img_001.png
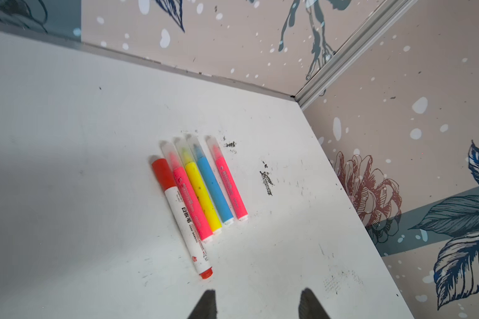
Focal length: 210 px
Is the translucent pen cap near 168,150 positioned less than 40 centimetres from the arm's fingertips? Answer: yes
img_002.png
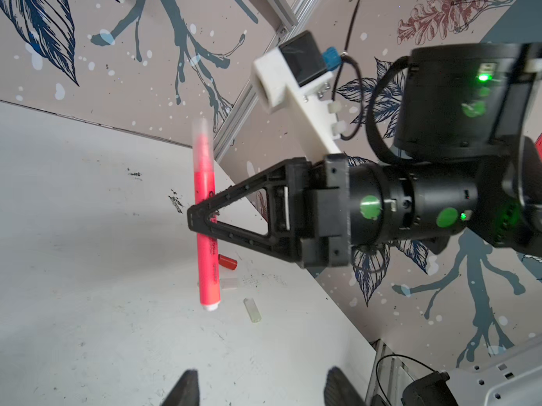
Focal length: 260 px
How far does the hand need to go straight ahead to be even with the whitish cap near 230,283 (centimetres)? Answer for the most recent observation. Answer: I'd say 31.4 centimetres.
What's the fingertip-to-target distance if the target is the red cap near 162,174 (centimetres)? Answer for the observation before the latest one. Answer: approx 20.9 centimetres
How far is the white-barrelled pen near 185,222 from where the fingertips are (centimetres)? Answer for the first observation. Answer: approx 18.1 centimetres
